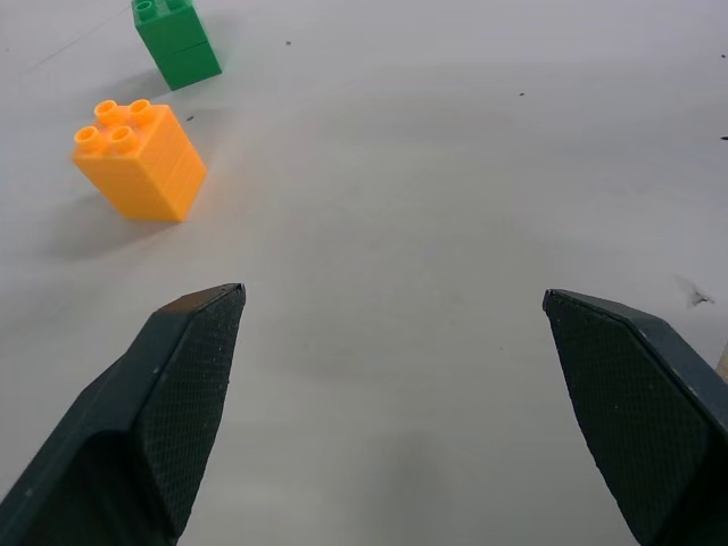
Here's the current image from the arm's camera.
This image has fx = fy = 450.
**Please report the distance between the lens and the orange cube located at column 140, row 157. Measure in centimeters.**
17.9

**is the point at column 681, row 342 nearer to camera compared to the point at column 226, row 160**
Yes.

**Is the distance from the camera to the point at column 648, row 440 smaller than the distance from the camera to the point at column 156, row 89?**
Yes.

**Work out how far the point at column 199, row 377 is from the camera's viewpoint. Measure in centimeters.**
7.4

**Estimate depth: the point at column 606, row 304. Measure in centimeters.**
8.6

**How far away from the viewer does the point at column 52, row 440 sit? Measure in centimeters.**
5.6

